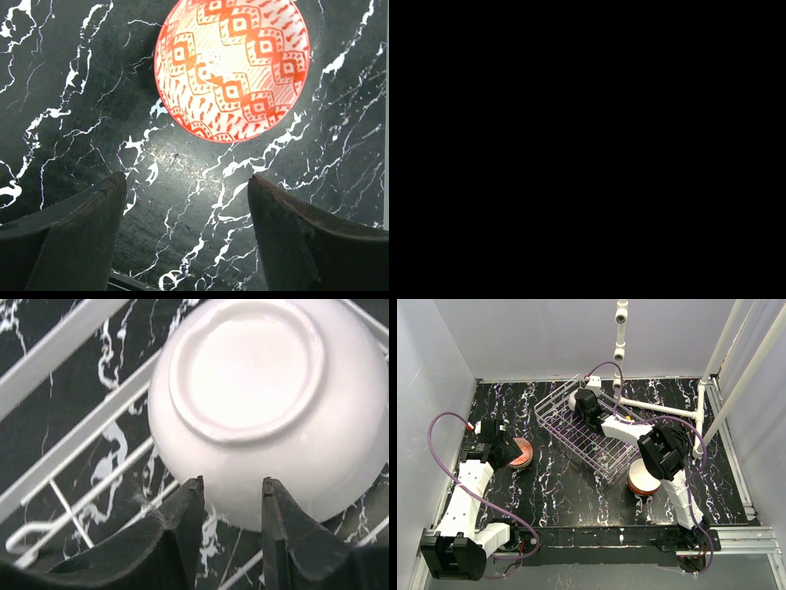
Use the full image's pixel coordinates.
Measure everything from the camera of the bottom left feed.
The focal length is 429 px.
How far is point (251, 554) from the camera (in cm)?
23.3
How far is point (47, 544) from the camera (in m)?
0.269
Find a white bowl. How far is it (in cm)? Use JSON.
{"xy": [266, 395], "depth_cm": 15.0}
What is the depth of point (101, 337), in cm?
30.4
